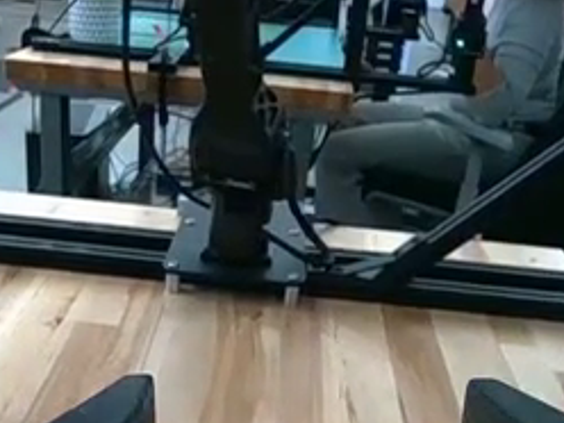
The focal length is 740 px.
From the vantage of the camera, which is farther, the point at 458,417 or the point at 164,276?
the point at 164,276

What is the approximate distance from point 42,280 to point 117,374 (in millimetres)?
173

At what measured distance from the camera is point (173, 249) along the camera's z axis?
707 millimetres

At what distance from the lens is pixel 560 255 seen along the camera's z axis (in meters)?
0.839

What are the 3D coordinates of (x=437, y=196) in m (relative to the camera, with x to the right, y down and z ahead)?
(0.344, -0.029, 1.661)

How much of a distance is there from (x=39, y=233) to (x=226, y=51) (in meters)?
0.287

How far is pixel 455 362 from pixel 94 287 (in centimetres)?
32.9

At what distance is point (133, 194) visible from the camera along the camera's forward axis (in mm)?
2593

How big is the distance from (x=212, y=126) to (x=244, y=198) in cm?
7.8

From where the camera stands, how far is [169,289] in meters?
0.679

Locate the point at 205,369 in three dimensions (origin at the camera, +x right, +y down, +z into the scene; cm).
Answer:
(-5.9, 12.3, 56.1)

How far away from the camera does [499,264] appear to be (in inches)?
29.92

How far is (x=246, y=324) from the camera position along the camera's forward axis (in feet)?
2.085

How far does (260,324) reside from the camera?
639 mm

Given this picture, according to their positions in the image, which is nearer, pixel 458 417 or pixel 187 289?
pixel 458 417

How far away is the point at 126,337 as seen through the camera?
0.593 meters

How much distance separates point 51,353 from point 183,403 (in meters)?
0.120

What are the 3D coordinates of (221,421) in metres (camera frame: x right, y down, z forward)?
(-0.042, 0.146, 0.499)

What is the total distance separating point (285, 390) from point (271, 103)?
24.7 centimetres

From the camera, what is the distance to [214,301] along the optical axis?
0.667m
